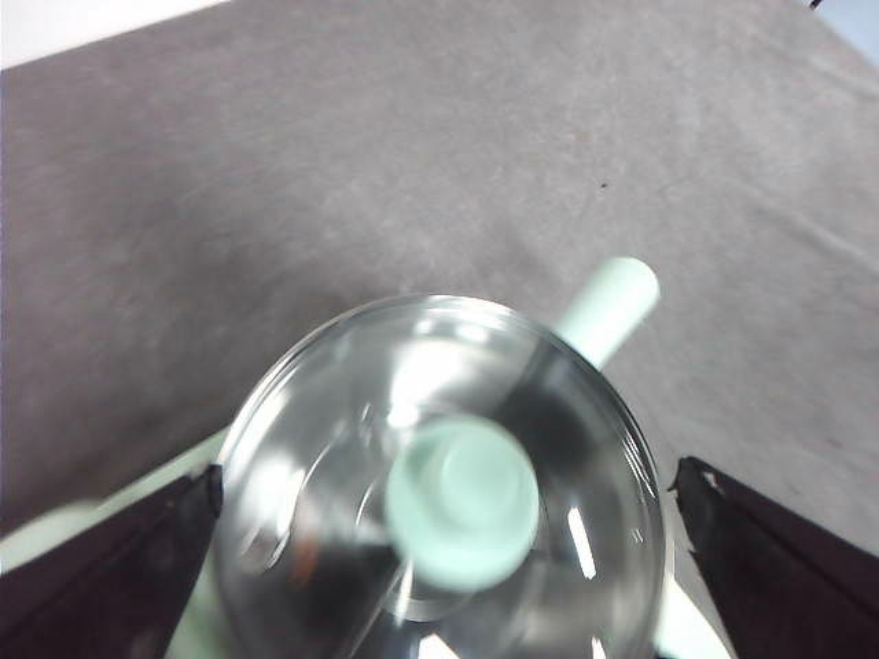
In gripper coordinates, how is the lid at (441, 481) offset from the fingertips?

0.1 in left, 1.3 in down and 1.9 in forward

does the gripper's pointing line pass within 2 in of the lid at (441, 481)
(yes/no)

yes

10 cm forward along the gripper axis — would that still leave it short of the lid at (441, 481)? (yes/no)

no

